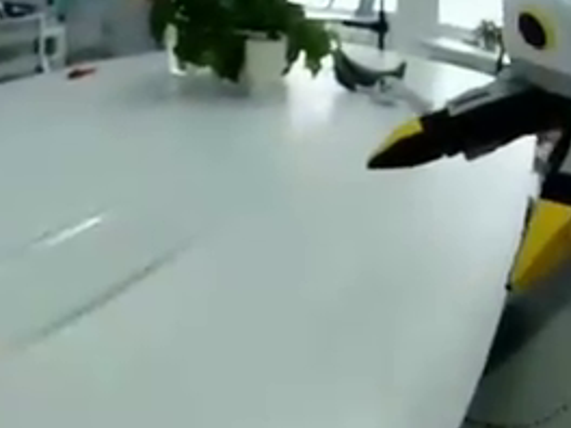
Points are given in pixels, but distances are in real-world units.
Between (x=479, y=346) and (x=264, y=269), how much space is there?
0.569 ft

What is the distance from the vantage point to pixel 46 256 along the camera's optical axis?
334 millimetres

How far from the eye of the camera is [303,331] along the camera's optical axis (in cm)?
29.4

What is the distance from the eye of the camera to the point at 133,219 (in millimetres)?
402

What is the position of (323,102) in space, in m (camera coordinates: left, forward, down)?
(-0.081, 0.879, -0.214)

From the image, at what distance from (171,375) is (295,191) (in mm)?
280

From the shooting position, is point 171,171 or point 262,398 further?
point 171,171

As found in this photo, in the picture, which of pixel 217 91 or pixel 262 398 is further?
pixel 217 91

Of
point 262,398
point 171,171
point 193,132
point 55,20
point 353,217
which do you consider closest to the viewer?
point 262,398

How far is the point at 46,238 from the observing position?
0.36 m

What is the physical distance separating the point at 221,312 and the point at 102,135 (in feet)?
1.39

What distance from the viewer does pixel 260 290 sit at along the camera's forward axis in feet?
1.07

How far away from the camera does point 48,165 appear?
1.659ft

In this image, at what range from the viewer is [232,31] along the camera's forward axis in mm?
774

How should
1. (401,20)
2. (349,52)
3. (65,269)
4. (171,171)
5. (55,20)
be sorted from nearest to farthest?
(65,269) → (171,171) → (349,52) → (55,20) → (401,20)

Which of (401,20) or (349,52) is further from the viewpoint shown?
(401,20)

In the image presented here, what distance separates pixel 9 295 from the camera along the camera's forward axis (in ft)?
0.94

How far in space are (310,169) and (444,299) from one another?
0.839 feet

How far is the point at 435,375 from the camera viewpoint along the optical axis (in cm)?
27.0

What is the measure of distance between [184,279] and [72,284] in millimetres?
84

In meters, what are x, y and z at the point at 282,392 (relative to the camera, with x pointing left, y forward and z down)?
(-0.002, 0.245, 0.099)

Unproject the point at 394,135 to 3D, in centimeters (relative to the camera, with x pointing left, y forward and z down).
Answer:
(-7.8, 31.1, -5.4)

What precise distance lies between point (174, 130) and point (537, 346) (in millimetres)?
539
